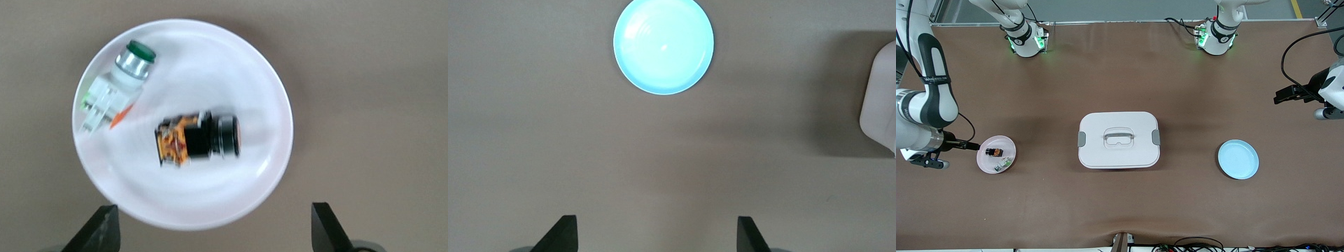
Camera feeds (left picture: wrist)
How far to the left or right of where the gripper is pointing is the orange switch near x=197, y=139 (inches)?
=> Approximately 0.8 inches to the left.
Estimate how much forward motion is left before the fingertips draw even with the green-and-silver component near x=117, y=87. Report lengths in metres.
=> About 0.094 metres.
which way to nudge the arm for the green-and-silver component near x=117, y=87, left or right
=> The green-and-silver component near x=117, y=87? left.
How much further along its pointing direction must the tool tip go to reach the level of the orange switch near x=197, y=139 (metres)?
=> Approximately 0.101 metres.
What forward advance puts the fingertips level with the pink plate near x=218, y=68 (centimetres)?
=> It's 11.7 centimetres.
